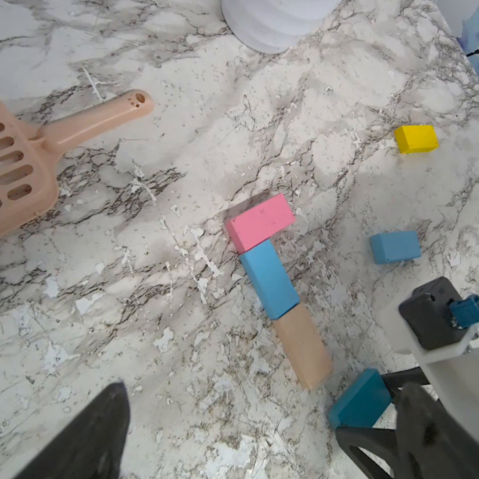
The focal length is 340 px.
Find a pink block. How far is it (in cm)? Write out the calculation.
Pixel: (259, 221)
Endpoints: (231, 239), (290, 207)
Apparent size = sqrt((290 - 231)^2 + (239 - 207)^2) = 67 px
True size: about 6.3 cm
Depth = focal length * true size / apparent size = 340 * 6.3 / 67 = 32.0 cm
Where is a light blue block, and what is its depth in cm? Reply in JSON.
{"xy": [269, 277], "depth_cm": 28.9}
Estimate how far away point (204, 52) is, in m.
0.344
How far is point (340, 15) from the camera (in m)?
0.461
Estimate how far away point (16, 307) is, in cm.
22.1
